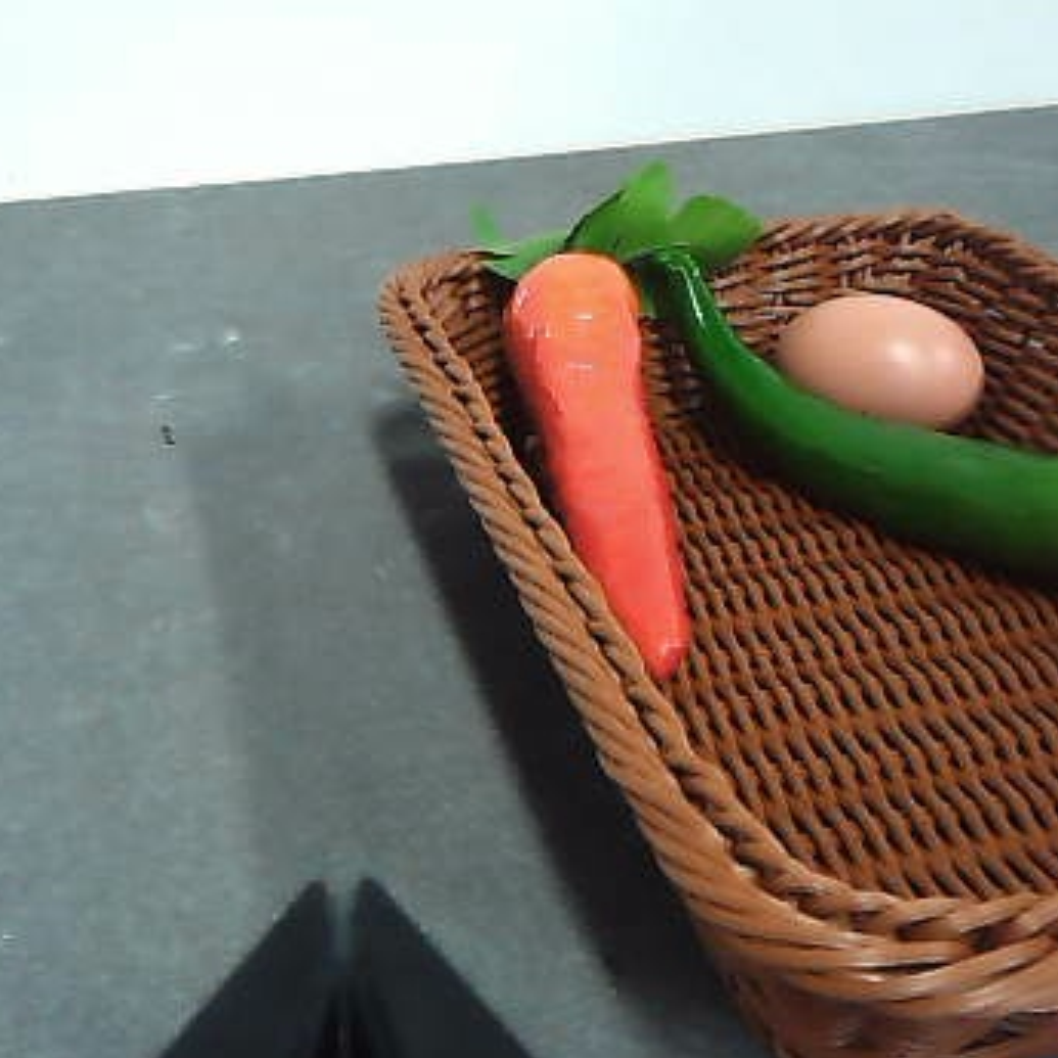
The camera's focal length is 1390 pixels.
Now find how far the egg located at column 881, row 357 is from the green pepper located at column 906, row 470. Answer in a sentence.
They're about 0.050 metres apart.
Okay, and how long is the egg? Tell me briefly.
Somewhere around 0.059 metres.
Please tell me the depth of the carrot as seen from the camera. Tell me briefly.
Roughly 0.362 metres.
